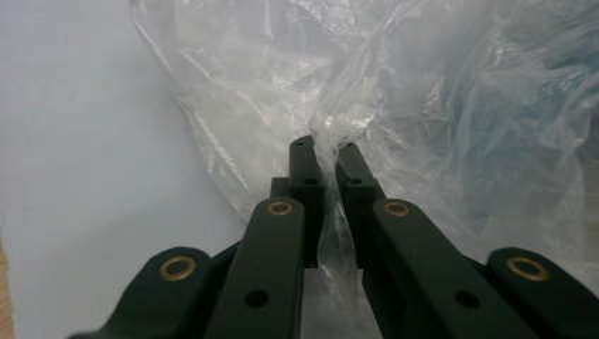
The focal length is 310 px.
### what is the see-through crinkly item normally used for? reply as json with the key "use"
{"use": "holding, carrying or protecting things"}

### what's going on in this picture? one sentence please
a black gripper is pinching a crumpled clear plastic bag over a pale surface.

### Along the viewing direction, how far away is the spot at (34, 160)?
10.4 centimeters

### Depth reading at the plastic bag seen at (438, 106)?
12.4 centimeters

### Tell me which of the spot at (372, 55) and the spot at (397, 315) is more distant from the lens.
The spot at (372, 55)

